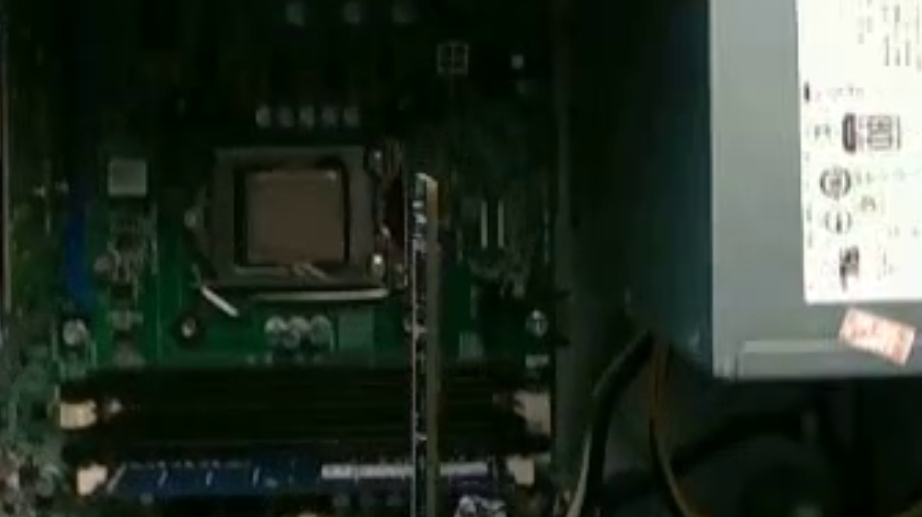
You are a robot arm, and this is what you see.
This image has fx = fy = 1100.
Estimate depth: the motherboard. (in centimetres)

It's roughly 37.1 cm from the lens.

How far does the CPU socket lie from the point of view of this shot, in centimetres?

Estimated at 36.6 cm.

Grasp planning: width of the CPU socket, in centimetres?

5.4 cm, roughly.

